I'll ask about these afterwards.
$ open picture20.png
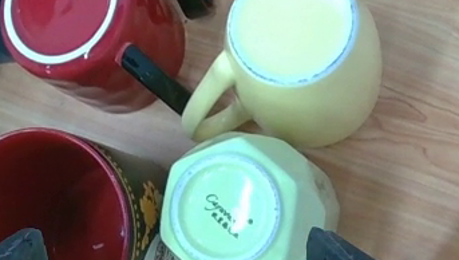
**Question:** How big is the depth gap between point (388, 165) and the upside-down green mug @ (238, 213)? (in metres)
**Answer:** 0.097 m

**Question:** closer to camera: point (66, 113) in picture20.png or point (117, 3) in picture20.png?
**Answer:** Point (117, 3) in picture20.png

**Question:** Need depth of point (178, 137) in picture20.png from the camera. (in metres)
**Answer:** 0.370 m

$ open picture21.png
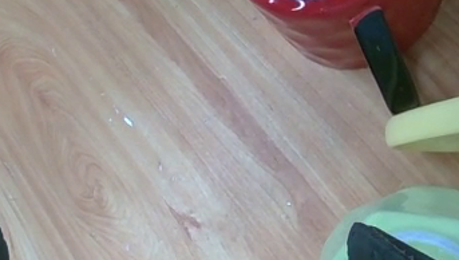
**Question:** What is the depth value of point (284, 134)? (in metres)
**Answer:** 0.322 m

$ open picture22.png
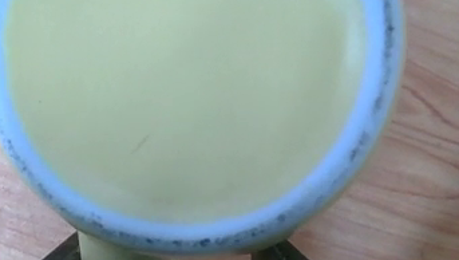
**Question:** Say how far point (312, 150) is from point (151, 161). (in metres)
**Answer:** 0.027 m

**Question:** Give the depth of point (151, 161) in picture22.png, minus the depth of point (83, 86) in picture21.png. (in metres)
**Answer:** -0.281 m

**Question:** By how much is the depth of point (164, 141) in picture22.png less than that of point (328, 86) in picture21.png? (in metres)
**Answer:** 0.220 m

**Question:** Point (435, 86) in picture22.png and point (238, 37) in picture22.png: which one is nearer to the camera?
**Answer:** Point (238, 37) in picture22.png

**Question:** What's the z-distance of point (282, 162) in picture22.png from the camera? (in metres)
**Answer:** 0.097 m

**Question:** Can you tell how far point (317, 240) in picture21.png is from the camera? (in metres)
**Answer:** 0.308 m

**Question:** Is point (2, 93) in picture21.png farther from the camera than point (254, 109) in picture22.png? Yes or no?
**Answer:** Yes

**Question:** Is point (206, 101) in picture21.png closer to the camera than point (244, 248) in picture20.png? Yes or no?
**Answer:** No

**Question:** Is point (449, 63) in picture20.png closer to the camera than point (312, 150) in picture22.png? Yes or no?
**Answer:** No

